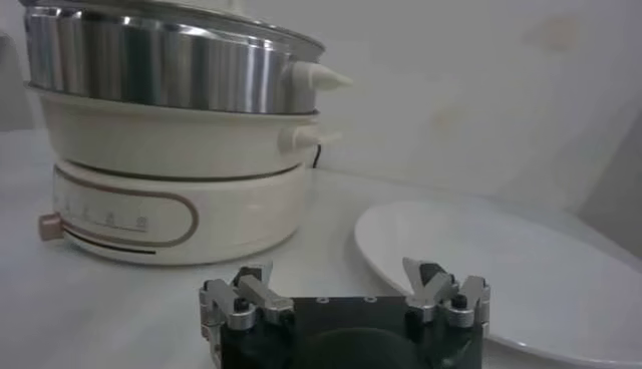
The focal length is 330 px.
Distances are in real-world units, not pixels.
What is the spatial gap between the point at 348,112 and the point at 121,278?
52.7 centimetres

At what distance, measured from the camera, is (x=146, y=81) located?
0.245 metres

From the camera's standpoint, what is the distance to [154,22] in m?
0.235

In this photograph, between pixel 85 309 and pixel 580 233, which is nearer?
pixel 85 309

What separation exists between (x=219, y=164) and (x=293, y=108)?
9.2 cm

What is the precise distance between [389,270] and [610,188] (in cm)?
58.8

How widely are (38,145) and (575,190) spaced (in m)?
1.073

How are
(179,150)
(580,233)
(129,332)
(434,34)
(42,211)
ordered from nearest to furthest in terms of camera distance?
(129,332) < (179,150) < (42,211) < (580,233) < (434,34)

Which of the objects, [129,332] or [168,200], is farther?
[168,200]

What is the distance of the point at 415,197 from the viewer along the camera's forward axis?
0.619 metres

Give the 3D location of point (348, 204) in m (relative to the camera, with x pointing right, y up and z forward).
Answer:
(0.041, -0.022, 0.539)

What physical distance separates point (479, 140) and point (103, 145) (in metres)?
0.636

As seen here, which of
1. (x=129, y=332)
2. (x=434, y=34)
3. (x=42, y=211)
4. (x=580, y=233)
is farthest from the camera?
(x=434, y=34)

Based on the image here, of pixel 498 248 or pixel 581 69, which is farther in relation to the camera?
pixel 581 69

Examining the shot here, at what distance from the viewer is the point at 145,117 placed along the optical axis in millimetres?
253

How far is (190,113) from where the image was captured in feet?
0.841

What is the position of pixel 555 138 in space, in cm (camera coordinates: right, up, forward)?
(45.0, 10.1, 63.5)

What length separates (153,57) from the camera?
9.48 inches

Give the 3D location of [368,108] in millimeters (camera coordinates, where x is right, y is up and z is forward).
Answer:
(94, 170, 687)

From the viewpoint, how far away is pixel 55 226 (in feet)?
0.996

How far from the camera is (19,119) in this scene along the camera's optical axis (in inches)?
34.61

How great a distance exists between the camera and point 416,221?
461 millimetres

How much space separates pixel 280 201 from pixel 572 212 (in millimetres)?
633
